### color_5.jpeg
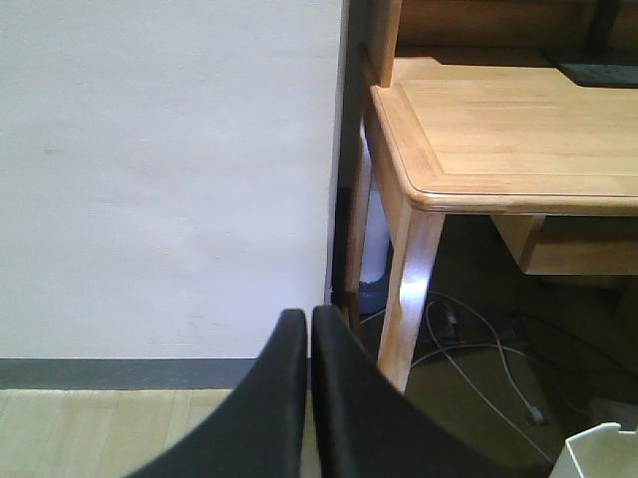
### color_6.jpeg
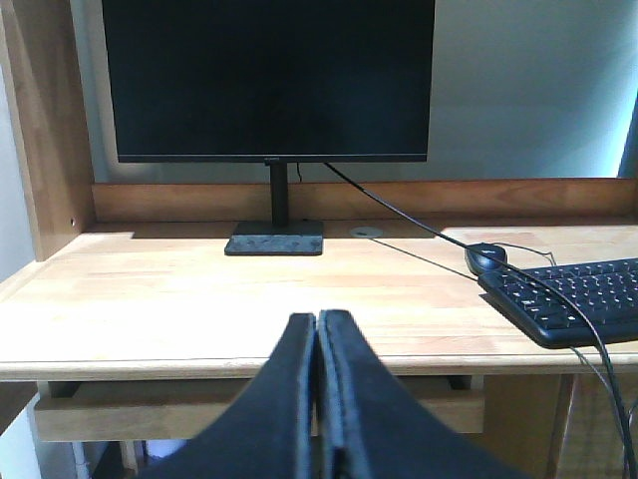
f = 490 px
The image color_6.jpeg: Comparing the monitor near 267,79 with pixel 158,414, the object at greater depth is the monitor near 267,79.
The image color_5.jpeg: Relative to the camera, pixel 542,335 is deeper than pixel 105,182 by 21 in.
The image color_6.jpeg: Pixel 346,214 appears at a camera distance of 41 in.
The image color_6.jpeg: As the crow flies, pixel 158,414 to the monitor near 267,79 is 21 in.
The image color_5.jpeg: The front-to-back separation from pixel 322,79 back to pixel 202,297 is 11 in.
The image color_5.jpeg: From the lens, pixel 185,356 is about 44 in away.
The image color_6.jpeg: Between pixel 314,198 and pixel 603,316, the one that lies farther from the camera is pixel 314,198.
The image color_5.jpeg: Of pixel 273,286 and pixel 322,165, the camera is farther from pixel 273,286.
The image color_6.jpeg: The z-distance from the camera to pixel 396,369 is 22 in.
